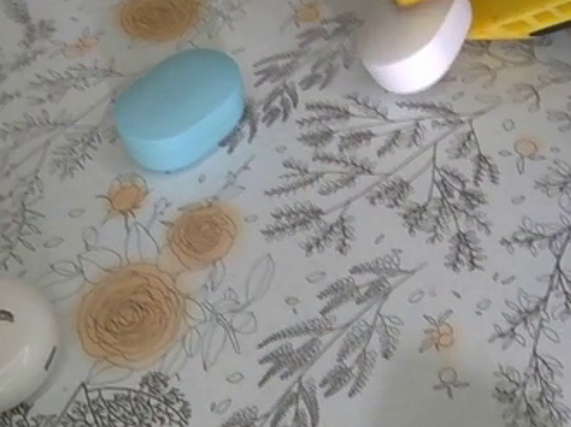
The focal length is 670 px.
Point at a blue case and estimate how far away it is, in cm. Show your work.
Position in the image: (173, 117)
Endpoints: (123, 145), (240, 75)
Size in pixels = √((240 − 123)² + (145 − 75)²) = 136 px
Physical size ≈ 5.7 cm
Depth = focal length × physical size / size in pixels = 670 × 5.7 / 136 = 28.1 cm
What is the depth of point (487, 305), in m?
0.24
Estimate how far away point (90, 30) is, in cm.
34.7
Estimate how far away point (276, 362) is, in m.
0.23
